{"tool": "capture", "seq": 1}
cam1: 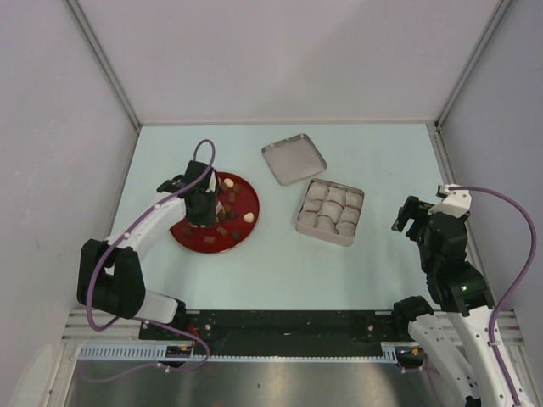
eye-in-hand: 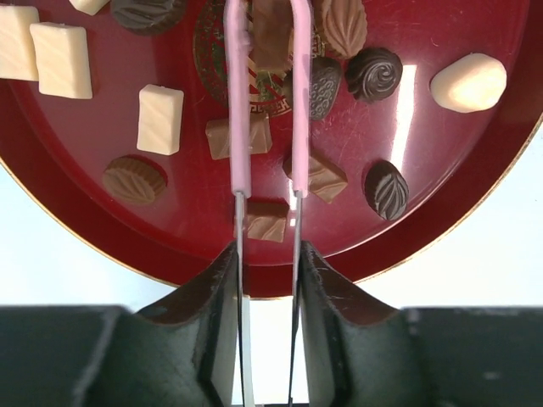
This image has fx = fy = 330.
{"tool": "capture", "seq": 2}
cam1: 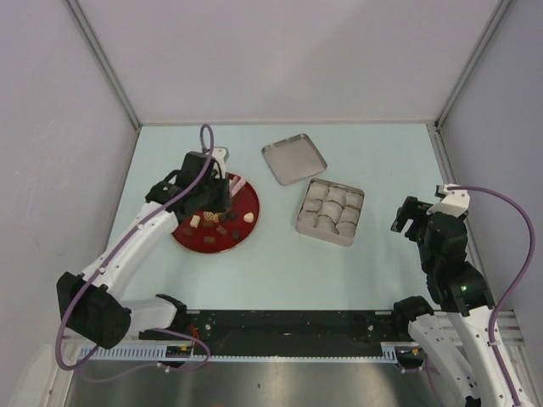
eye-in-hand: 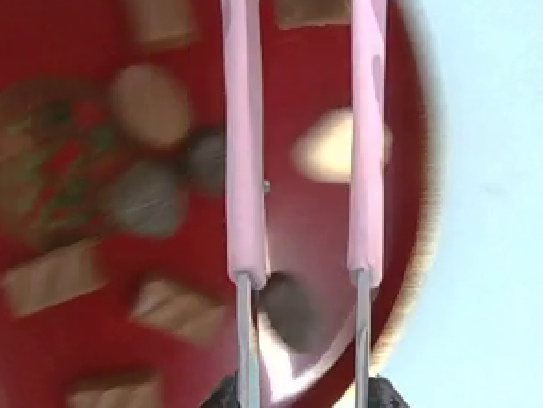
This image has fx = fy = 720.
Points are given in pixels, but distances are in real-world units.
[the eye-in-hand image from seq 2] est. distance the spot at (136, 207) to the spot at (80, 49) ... 68 mm.
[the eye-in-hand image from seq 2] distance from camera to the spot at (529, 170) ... 323 mm.
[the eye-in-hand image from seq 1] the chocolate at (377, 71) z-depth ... 167 mm.
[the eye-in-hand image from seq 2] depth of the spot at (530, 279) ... 324 mm.
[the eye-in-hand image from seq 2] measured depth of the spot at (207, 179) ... 294 mm.
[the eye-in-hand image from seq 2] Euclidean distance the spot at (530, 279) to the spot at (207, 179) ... 154 mm.
